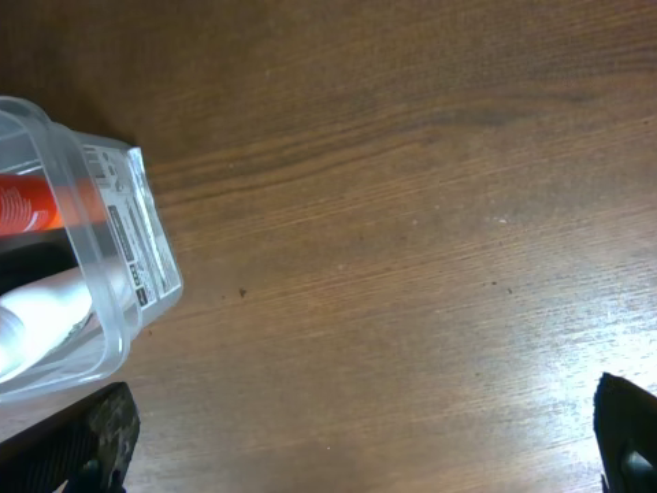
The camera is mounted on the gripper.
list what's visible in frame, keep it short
wooden surface, clear container, orange item, white item, dark item, label, gripper fingers

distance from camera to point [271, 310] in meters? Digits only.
0.301

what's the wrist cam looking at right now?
A brown wood-grain surface with a clear plastic container of items at the left edge and black gripper fingers in the bottom corners.

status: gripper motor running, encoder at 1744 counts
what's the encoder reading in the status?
The encoder is at 1744 counts.

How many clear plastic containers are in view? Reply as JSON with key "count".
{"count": 1}

